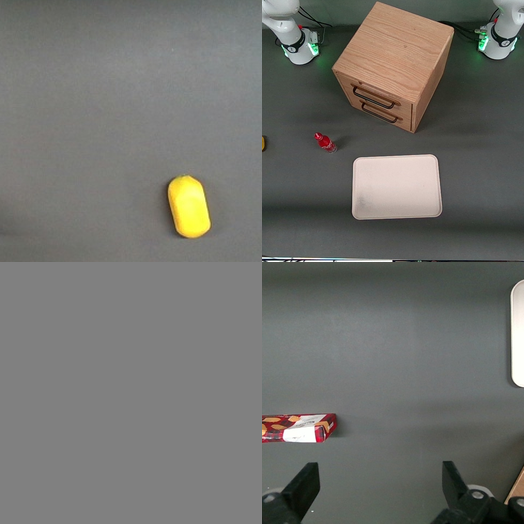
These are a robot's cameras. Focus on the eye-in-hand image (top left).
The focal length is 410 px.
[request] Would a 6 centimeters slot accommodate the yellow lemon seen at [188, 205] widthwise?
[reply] Yes.
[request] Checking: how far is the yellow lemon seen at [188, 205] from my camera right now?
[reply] 51 centimeters.
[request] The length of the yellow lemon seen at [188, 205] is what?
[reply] 8 centimeters.
